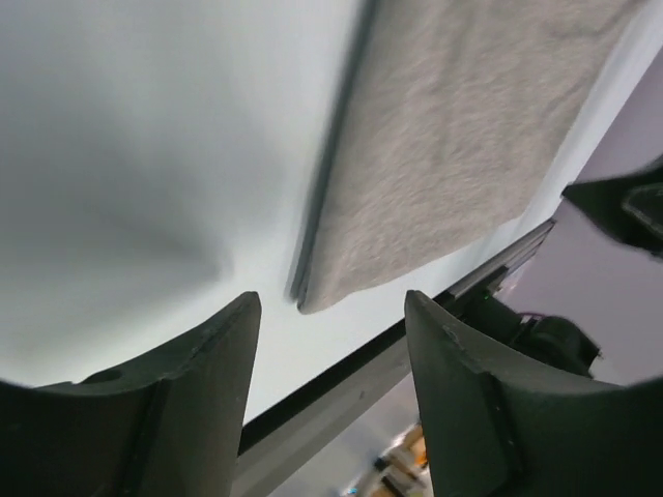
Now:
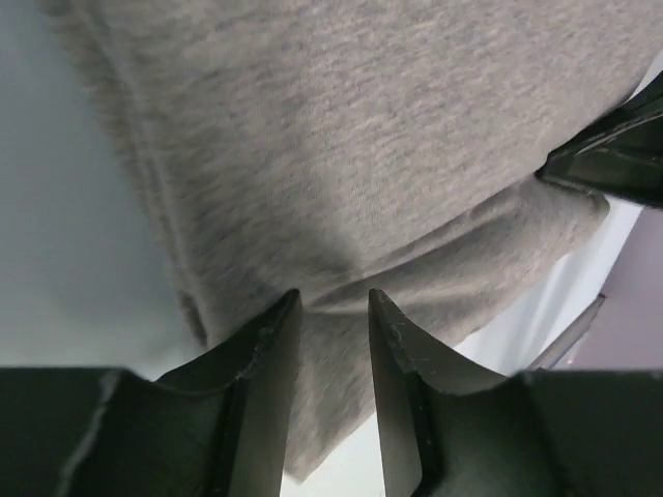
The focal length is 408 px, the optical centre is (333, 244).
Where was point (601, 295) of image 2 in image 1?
[551, 220]
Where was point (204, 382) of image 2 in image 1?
on the gripper
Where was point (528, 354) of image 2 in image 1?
[510, 229]
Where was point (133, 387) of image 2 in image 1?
on the gripper
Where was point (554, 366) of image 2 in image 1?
[507, 277]
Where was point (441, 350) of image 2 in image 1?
on the gripper
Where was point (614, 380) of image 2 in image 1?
on the gripper
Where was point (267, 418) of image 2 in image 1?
on the gripper
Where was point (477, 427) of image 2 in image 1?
on the gripper
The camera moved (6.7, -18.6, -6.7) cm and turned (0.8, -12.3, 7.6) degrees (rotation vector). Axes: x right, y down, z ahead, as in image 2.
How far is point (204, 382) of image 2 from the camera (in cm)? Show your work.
Same point in image 1: it moves with the camera, so can't triangulate
Estimated depth ≈ 7.0 cm
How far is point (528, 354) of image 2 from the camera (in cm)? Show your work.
Same point in image 1: (510, 229)
Lens distortion: small
Without the rotation = (510, 229) rotated by (-0.8, 12.3, -7.6) degrees = (622, 201)
Parallax in y = 201 − 354 = -153 px
Pixels from centre = 201 − 244 = -43 px
Depth = (focal length × move down − pixels from centre × move ahead) / parallax = (408 × (-18.6) − (-43) × (-6.7)) / (-153) = (-7588.8 − 288.1) / (-153) = -7876.9 / (-153) = 51.5 cm
